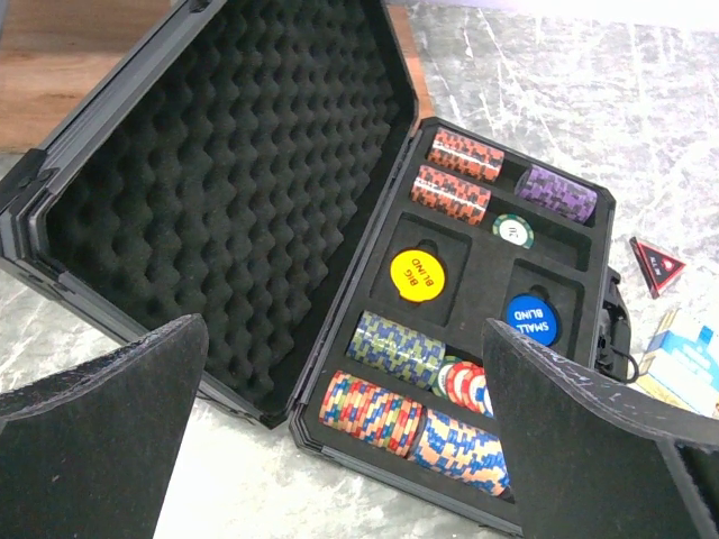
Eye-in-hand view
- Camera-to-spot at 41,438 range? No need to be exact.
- 3 in
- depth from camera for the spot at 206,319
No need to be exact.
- 12 in
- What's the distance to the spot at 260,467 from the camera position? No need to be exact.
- 14 in
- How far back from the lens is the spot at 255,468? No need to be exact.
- 14 in
